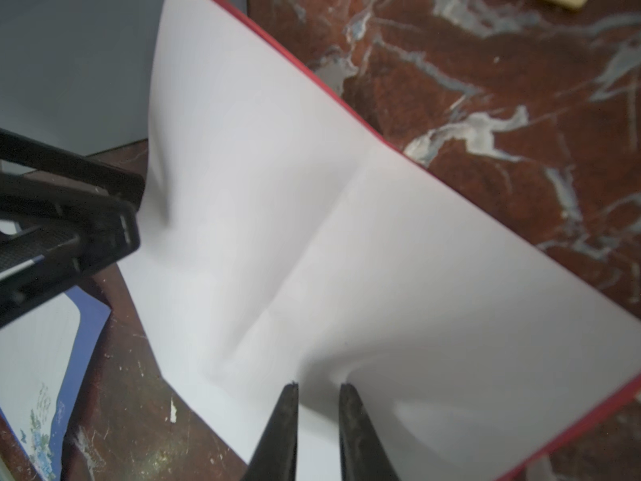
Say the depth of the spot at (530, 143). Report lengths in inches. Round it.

3

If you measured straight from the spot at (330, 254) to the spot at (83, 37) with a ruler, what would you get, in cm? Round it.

17

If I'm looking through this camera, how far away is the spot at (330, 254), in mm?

91

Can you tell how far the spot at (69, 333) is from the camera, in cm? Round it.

16

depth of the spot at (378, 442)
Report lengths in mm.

67

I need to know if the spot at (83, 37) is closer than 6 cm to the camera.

no

